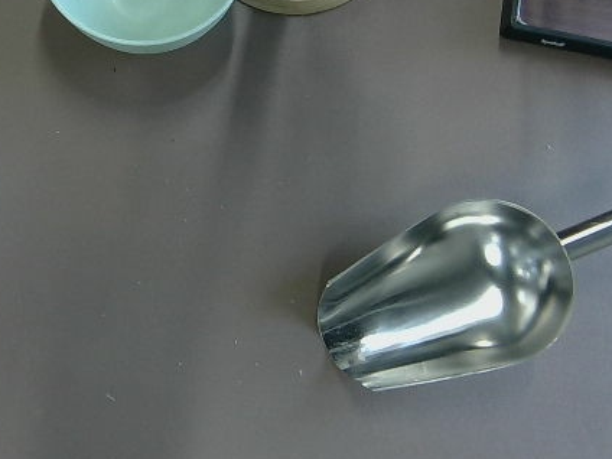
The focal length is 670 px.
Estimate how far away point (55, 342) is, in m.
0.420
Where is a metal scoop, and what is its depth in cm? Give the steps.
Pixel: (464, 295)
Endpoints: (483, 201), (515, 361)
Size in the image = √((515 − 483)² + (361 − 201)²) = 163 px
Physical size ≈ 9.5 cm
Distance = focal length × physical size / size in the image = 670 × 9.5 / 163 = 39.0 cm
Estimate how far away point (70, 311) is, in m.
0.425
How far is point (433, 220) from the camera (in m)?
0.406
